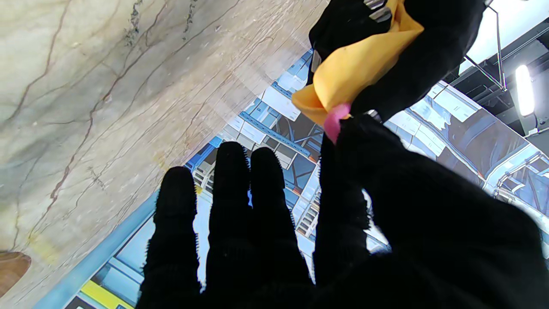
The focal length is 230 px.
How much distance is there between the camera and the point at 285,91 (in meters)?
0.67

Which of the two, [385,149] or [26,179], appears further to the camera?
[26,179]

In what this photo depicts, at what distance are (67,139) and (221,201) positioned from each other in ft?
0.47

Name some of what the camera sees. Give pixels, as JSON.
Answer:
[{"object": "pink band", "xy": [336, 117]}]

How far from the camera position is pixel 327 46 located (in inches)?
6.79

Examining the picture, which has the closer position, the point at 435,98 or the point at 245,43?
the point at 245,43

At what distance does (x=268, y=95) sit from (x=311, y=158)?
21.2 cm

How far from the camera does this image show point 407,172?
0.06 metres

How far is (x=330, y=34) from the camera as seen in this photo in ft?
0.56

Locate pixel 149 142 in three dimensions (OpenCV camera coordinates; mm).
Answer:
(-153, -14, 285)

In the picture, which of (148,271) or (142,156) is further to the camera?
(142,156)

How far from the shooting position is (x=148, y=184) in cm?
38.0

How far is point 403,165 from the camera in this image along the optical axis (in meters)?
0.07

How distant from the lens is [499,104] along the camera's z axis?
10.410 ft

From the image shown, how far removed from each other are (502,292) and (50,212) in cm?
30.5

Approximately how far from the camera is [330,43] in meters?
0.17

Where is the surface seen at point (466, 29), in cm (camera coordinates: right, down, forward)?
(11.0, -7.1, 13.2)
